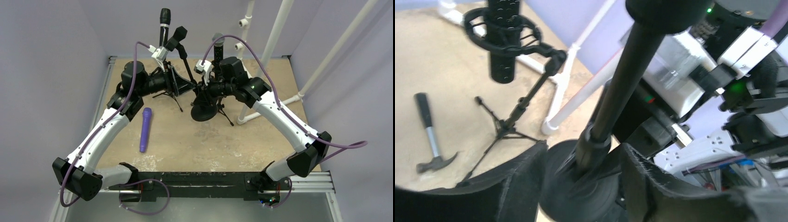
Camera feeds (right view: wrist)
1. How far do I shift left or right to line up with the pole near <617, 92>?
1.8 centimeters to the right.
